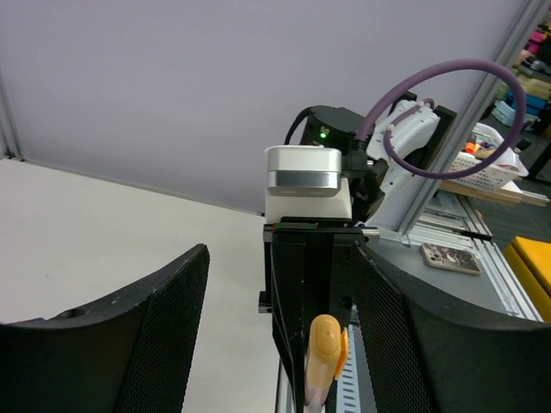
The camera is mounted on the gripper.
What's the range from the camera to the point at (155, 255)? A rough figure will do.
Approx. 67 centimetres.
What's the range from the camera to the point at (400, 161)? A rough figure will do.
Approx. 39 centimetres.
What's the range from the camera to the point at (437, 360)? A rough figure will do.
Approx. 7 centimetres.
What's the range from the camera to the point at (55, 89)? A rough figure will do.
Approx. 75 centimetres.
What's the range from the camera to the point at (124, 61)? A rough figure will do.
Approx. 70 centimetres.
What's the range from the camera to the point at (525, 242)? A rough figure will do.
Approx. 180 centimetres.
